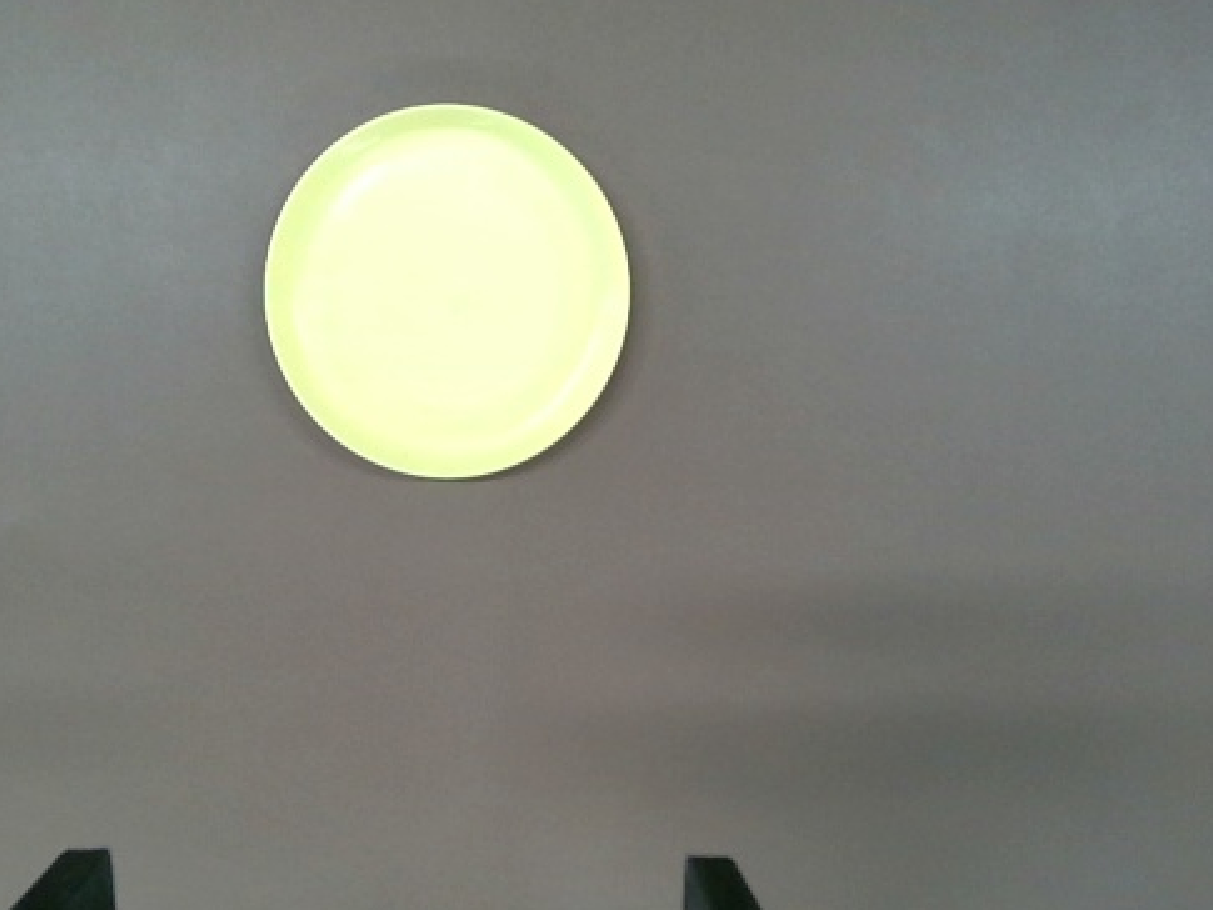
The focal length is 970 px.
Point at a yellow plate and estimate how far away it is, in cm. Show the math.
Pixel: (448, 263)
Edges: (447, 106), (447, 476)
Size in the image = 476 − 106 = 370 px
Actual size ≈ 18.4 cm
Distance = focal length × actual size ÷ size in the image = 970 × 18.4 ÷ 370 = 48.2 cm
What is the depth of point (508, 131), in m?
0.475
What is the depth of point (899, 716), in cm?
52.8
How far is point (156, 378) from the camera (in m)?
0.517
